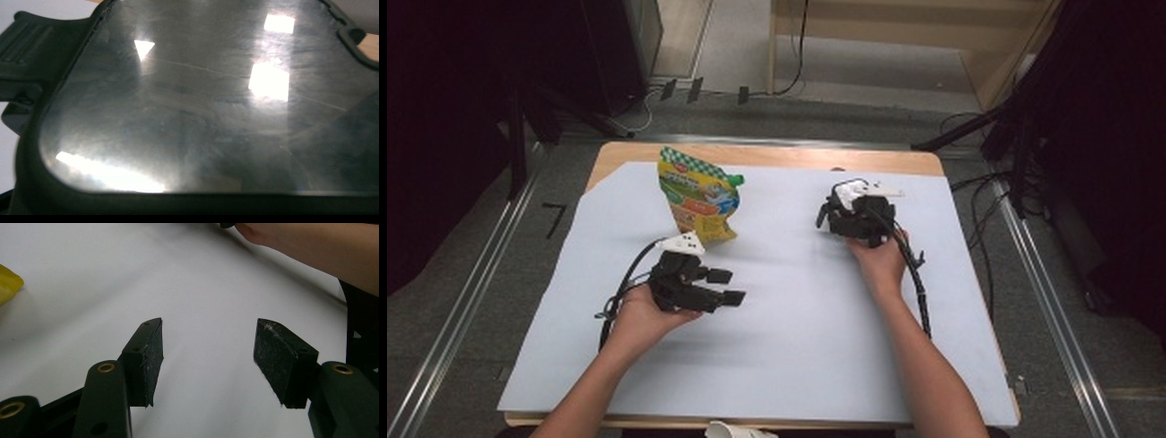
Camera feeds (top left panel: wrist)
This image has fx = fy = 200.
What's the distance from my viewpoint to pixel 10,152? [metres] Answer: Approx. 0.101 metres.
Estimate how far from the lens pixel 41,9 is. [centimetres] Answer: Approx. 22.6 centimetres.
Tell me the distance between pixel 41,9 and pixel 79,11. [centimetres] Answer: Approx. 4.6 centimetres.
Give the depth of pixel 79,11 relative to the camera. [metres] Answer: Approx. 0.224 metres.
